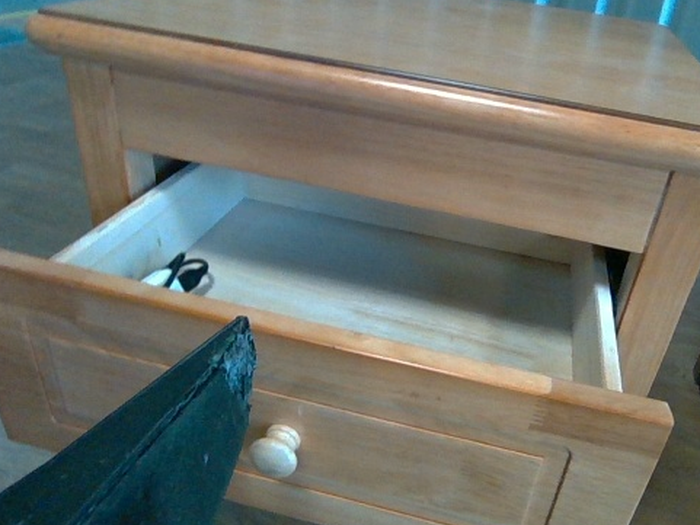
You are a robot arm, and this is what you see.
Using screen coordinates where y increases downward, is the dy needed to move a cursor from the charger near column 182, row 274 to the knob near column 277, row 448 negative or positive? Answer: positive
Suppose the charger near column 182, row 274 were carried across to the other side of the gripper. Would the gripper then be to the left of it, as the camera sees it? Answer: yes
